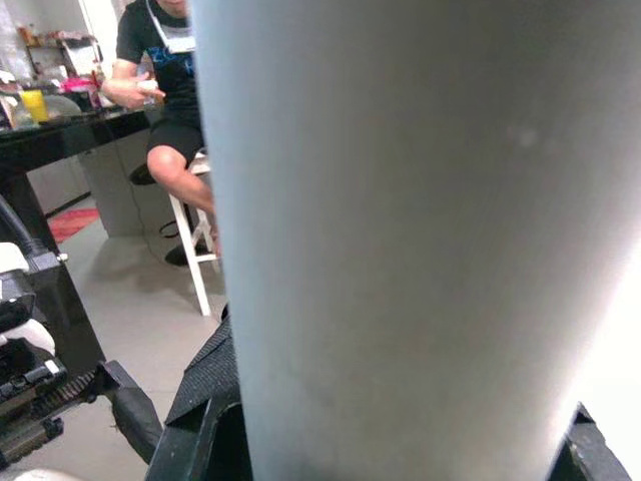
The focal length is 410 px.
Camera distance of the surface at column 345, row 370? Relative to the camera, the surface at column 345, row 370 sits at a depth of 0.051 m.
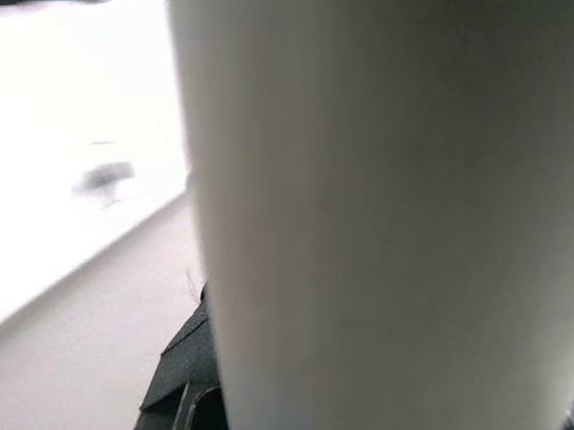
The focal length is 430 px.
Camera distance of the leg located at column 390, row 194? Relative to the camera, the leg located at column 390, row 194 sits at a depth of 0.048 m.
